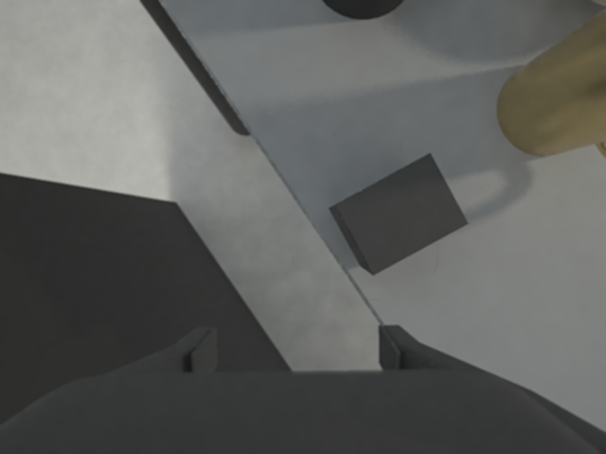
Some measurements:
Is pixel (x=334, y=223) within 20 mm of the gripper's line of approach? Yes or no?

no

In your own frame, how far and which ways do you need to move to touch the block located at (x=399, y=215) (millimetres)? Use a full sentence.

Getting the fingertips onto the block located at (x=399, y=215) requires moving 57 mm to the right, 49 mm up and 80 mm forward.

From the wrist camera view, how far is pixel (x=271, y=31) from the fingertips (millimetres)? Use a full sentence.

Pixel (x=271, y=31) lies roughly 221 mm from the fingertips.

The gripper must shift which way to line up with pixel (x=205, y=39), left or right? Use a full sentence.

To center on pixel (x=205, y=39), the arm must translate left.

